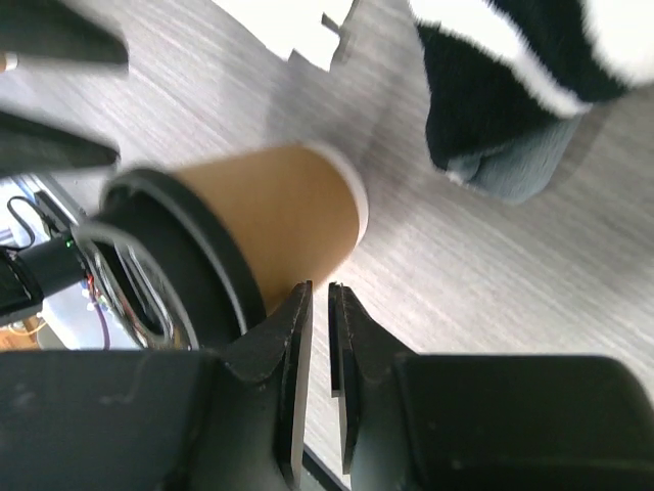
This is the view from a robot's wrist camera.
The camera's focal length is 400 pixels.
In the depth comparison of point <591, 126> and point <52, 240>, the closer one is point <591, 126>.
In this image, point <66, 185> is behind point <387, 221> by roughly 26.4 centimeters.
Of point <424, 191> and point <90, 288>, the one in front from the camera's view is point <424, 191>.
